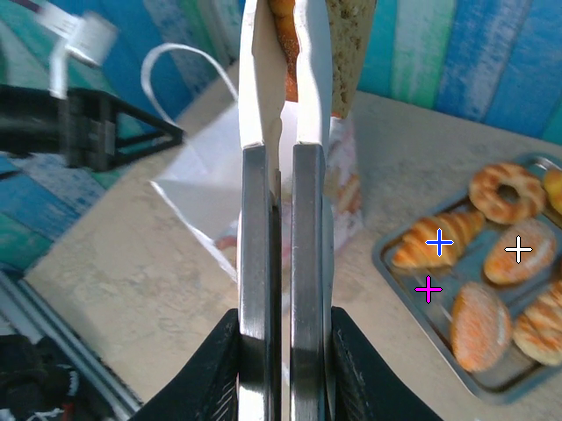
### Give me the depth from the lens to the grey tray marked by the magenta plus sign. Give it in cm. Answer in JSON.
{"estimate_cm": 50.1}

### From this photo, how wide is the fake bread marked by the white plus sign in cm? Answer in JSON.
{"estimate_cm": 6.7}

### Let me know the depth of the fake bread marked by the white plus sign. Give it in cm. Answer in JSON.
{"estimate_cm": 45.2}

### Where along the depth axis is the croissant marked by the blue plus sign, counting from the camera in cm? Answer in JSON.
{"estimate_cm": 48.6}

